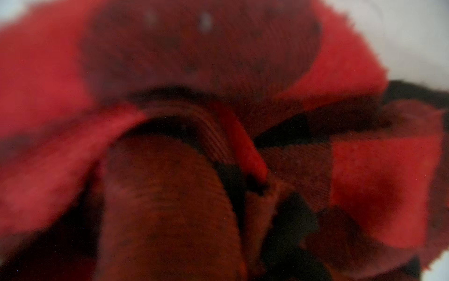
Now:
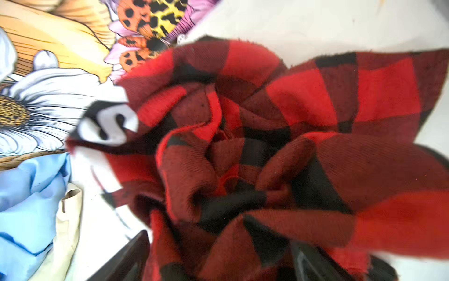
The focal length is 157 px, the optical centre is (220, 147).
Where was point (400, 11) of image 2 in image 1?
out of view
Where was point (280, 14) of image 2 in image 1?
out of view
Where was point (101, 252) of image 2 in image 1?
out of view
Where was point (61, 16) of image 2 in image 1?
out of view
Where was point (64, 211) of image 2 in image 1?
out of view
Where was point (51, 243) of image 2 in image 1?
out of view
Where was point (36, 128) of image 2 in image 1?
out of view
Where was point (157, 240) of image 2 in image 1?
moved
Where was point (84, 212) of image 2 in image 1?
out of view
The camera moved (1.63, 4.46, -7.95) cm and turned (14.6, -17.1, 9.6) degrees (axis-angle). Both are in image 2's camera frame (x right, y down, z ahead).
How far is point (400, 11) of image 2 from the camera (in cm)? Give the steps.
In image 1: out of view, so can't triangulate
Estimated depth ≈ 12.7 cm
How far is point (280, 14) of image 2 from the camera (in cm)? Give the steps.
In image 1: out of view, so can't triangulate
Estimated depth ≈ 17.0 cm
